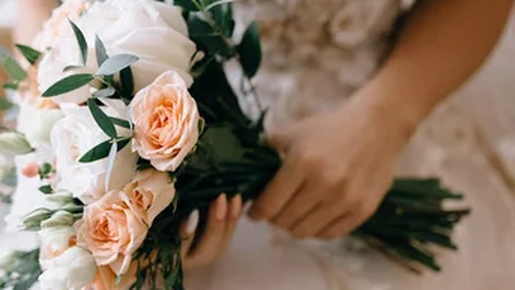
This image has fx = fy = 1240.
Quick check: width of the white rose at [144, 35]? (in cm) Answer in a sentence.

Side to side, the width of the white rose at [144, 35] is about 7.7 centimetres.

how long is the peach rose at [164, 122] actually, not in the image
(in cm) Answer in a sentence.

The estimated length of the peach rose at [164, 122] is 6.5 centimetres.

Does the peach rose at [164, 122] have a width larger than 2.4 centimetres? Write 1 for yes and 0 for no.

1

How far does the camera sit from the bridal bouquet? (in cm) Answer in a sentence.

The bridal bouquet lies at roughly 81.9 centimetres from the camera.

